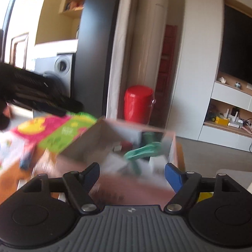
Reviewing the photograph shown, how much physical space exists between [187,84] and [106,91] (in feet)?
2.903

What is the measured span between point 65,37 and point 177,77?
5.300 ft

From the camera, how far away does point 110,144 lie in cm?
38.6

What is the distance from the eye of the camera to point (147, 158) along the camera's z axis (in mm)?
339

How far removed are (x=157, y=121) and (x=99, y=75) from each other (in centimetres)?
98.3

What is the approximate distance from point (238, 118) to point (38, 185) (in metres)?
2.293

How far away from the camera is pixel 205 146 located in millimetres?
1549

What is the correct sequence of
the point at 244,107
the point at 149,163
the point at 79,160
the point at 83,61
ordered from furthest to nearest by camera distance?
the point at 244,107 > the point at 83,61 > the point at 149,163 > the point at 79,160

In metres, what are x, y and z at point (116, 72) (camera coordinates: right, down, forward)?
(-0.078, -0.438, 1.136)

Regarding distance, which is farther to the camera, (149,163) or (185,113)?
(185,113)

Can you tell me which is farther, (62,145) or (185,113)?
(185,113)

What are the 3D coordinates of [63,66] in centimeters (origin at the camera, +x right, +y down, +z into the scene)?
(-59.7, -56.3, 119.5)

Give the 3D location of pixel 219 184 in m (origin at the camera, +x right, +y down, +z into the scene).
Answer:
(0.055, 0.034, 0.067)

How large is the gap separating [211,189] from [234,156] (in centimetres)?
188.9

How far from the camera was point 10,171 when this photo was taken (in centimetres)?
23.2

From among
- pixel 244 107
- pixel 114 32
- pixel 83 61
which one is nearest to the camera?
pixel 114 32

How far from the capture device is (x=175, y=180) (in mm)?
102

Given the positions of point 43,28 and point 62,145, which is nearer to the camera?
point 62,145

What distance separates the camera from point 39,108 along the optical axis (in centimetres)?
15.6

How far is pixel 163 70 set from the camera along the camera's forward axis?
167.1 cm

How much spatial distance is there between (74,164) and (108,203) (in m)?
0.084

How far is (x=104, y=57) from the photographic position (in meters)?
1.112

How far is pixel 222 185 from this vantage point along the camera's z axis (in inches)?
2.80
